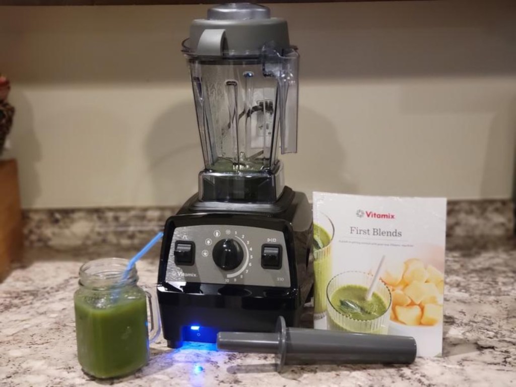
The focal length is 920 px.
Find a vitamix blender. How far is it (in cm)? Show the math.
Position in the image: (240, 187)
Edges: (230, 328), (250, 6)
Size in the image = √((250 − 230)² + (328 − 6)²) = 323 px
Real size ≈ 43.1 cm
Depth = focal length × real size ÷ size in the image = 920 × 43.1 ÷ 323 = 122.8 cm
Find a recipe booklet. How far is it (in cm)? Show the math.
Position in the image: (383, 258)
Edges: (345, 195), (425, 356)
Size in the image = √((425 − 345)² + (356 − 195)²) = 180 px
Real size ≈ 23.7 cm
Depth = focal length × real size ÷ size in the image = 920 × 23.7 ÷ 180 = 121.1 cm
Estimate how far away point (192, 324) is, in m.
1.229
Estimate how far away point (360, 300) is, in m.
1.222
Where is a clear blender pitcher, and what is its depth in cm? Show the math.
Position in the image: (243, 101)
Edges: (240, 3), (246, 201)
Size in the image = √((246 − 240)² + (201 − 3)²) = 198 px
Real size ≈ 28.1 cm
Depth = focal length × real size ÷ size in the image = 920 × 28.1 ÷ 198 = 130.6 cm
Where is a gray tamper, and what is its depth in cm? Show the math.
Position in the image: (320, 346)
Edges: (216, 340), (414, 349)
Size in the image = √((414 − 216)² + (349 − 340)²) = 198 px
Real size ≈ 25.5 cm
Depth = focal length × real size ÷ size in the image = 920 × 25.5 ÷ 198 = 118.5 cm
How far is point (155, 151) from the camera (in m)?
1.607
